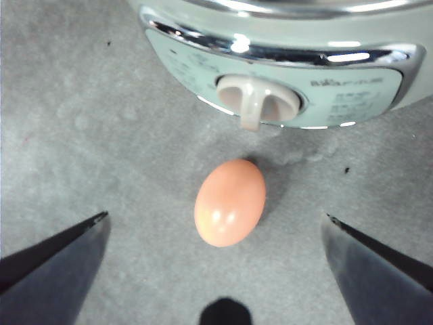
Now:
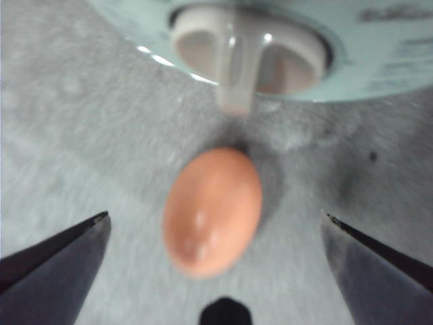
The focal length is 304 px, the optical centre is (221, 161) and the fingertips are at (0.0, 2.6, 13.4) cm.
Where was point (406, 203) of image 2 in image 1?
[371, 204]
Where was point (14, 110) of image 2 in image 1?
[85, 130]
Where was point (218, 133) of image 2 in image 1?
[235, 150]
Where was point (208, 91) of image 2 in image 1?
[229, 121]
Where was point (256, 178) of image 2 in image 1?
[262, 183]
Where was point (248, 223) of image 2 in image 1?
[254, 214]
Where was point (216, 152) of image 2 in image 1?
[235, 161]
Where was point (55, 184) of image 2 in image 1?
[113, 185]
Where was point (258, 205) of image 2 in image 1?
[262, 202]
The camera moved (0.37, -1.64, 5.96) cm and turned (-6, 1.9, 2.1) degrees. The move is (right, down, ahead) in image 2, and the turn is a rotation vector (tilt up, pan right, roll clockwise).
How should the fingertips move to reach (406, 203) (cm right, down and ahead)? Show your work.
Same point in image 1: (371, 204)
Lens distortion: small
With the camera's turn undone = (371, 204) rotated by (6, -1.9, -2.1) degrees = (358, 166)
Disparity in x = 358 - 406 = -48 px
Pixels from centre = 358 - 221 = 137 px
Depth = (focal length * move right - pixels from centre * move ahead) / disparity = (304 * 0.37 - 137 * 5.96) / (-48) = (112.48 - 816.52) / (-48) = -704.04 / (-48) = 14.7 cm
Right of the camera = (x - centre x) * depth / focal length = (406 - 221) * 14.7 / 304 = 8.9 cm
Down from the camera = (y - centre y) * depth / focal length = (203 - 161) * 14.7 / 304 = 2.0 cm
Offset = (right, down, depth) - fingertips = (8.9, 2.0, 14.7) - (0.0, 2.6, 13.4) = (8.9, -0.6, 1.3) cm
If I closed now, would that point be between the fingertips? no
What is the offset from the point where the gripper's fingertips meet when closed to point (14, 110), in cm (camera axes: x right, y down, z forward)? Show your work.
Same point in image 1: (85, 130)
Lens distortion: small
With the camera's turn undone = (85, 130) rotated by (6, -1.9, -2.1) degrees = (69, 102)
Disparity in x = 69 - 14 = 55 px
Pixels from centre = 69 - 221 = -152 px
Depth = (focal length * move right - pixels from centre * move ahead) / disparity = (304 * 0.37 - (-152) * 5.96) / 55 = (112.48 - (-905.92)) / 55 = 1018.4 / 55 = 18.5 cm
Right of the camera = (x - centre x) * depth / focal length = (14 - 221) * 18.5 / 304 = -12.6 cm
Down from the camera = (y - centre y) * depth / focal length = (110 - 161) * 18.5 / 304 = -3.1 cm
Offset = (right, down, depth) - fingertips = (-12.6, -3.1, 18.5) - (0.0, 2.6, 13.4) = (-12.6, -5.7, 5.1) cm
If I closed now, would that point be between the fingertips? no
